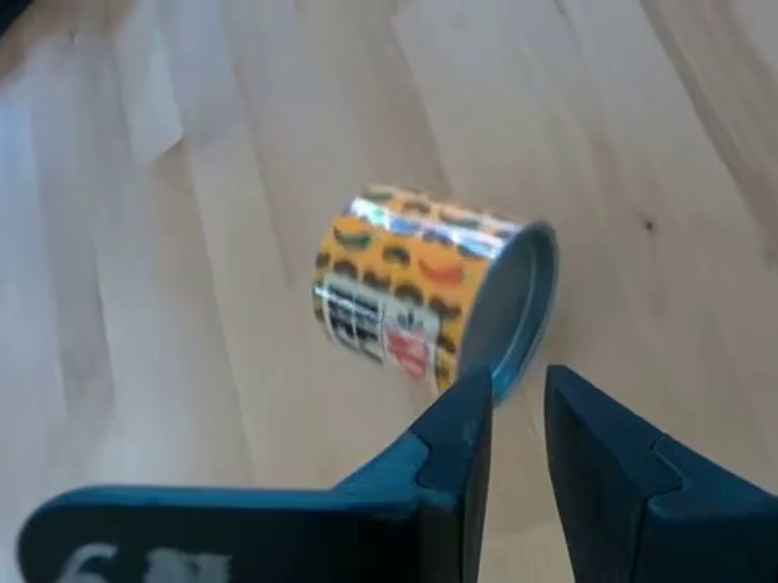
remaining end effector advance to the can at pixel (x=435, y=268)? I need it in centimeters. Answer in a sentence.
Projected onto the approach axis, the distance from the fingertips to the can at pixel (x=435, y=268) comes to 4.3 cm.
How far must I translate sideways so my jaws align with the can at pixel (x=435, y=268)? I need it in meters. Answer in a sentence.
The left/right displacement of the can at pixel (x=435, y=268) relative to the tool tip is 0.019 m to the left.
